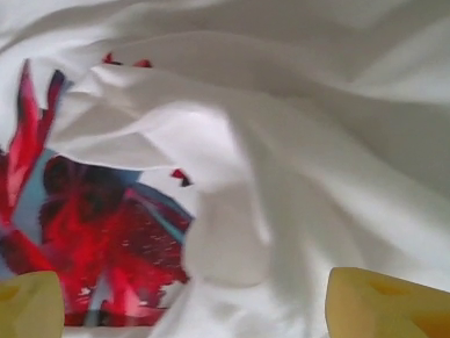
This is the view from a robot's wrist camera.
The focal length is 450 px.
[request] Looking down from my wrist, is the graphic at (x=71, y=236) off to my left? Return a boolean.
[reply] true
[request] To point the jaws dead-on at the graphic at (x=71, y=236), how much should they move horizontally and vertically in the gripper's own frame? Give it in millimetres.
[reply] left by 64 mm, down by 91 mm
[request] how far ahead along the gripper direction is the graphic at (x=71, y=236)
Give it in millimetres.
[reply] 127 mm
